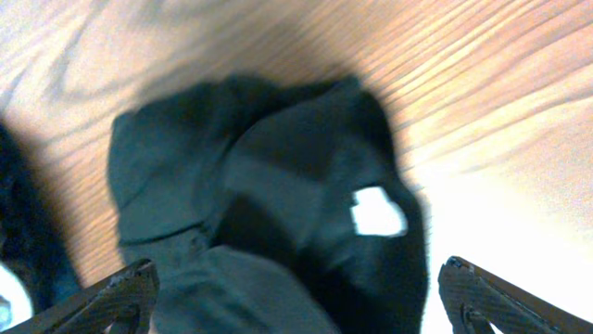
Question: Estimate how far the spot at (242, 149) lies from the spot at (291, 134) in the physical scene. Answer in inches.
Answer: Around 1.5 in, point to point.

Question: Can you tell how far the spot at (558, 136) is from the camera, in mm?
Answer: Its depth is about 212 mm.

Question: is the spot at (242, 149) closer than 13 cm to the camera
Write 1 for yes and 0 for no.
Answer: 0

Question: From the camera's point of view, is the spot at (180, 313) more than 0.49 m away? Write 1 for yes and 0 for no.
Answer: 0

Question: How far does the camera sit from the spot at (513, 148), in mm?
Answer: Depth: 216 mm.

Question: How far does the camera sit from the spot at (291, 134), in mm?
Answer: Close to 221 mm.

